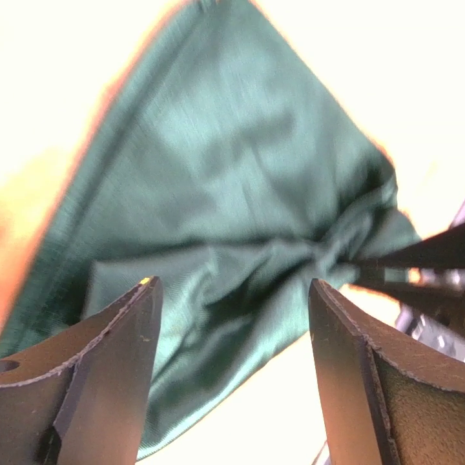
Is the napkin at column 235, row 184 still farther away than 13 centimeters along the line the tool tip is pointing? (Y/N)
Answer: N
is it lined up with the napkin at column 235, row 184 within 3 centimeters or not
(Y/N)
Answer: Y
